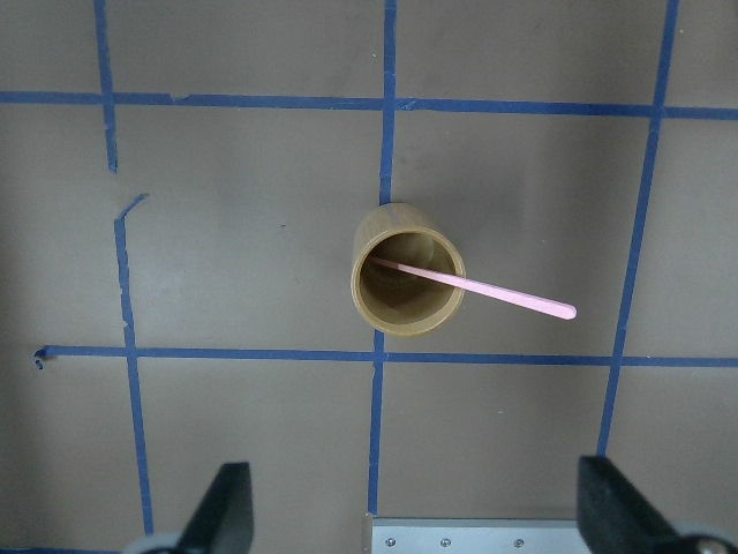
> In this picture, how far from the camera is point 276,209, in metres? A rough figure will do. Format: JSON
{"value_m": 0.49}
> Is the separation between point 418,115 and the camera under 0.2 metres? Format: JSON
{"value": false}
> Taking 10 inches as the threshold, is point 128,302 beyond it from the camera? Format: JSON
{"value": true}
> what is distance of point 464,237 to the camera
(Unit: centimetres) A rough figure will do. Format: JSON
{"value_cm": 50}
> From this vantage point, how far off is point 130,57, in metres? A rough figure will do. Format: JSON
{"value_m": 0.46}
